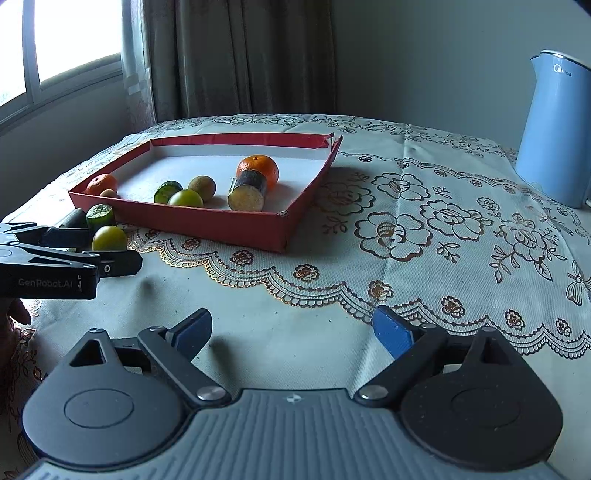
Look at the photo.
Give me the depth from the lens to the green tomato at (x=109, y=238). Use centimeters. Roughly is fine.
about 20 centimeters
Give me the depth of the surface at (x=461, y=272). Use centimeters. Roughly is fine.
about 18 centimeters
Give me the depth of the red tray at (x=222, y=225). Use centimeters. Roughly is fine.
about 21 centimeters
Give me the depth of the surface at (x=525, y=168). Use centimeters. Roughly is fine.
about 31 centimeters
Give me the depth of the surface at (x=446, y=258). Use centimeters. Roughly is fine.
about 19 centimeters
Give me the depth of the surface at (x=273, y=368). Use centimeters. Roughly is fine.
about 14 centimeters
